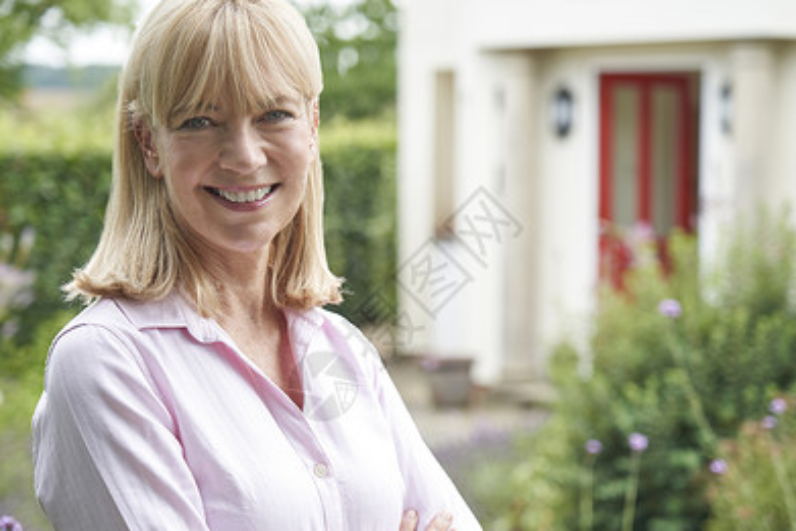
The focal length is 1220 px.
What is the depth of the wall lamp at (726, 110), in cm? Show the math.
Edge pixels: (725, 80), (725, 134)
True size ≈ 38.5 cm
Size in pixels = 134 − 80 = 54 px
Depth = focal length × true size / size in pixels = 1220 × 38.5 / 54 = 869.8 cm
